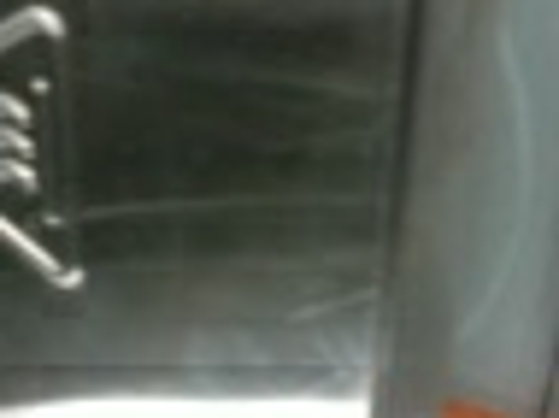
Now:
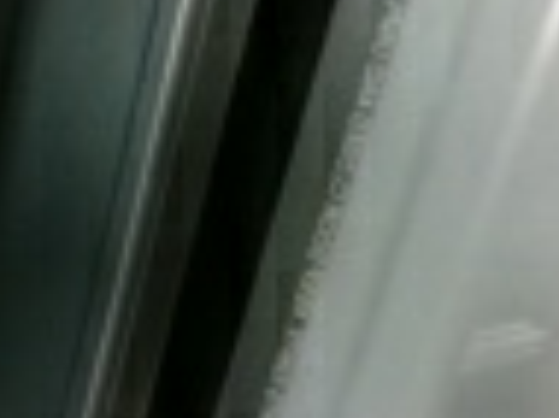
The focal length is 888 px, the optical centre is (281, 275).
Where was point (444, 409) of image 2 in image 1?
out of view
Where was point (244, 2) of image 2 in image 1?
out of view
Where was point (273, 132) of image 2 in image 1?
out of view
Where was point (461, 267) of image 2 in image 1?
out of view
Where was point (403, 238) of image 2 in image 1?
out of view
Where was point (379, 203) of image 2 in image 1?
out of view
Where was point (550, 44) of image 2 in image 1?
out of view
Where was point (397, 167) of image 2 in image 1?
out of view
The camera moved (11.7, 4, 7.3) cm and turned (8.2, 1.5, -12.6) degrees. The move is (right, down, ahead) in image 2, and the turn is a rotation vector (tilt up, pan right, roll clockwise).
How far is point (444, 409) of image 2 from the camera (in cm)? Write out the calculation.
Same point in image 1: out of view, so can't triangulate
Estimated depth ≈ 20.5 cm
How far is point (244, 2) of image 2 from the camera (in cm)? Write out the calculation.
Same point in image 1: out of view, so can't triangulate
Estimated depth ≈ 18.4 cm
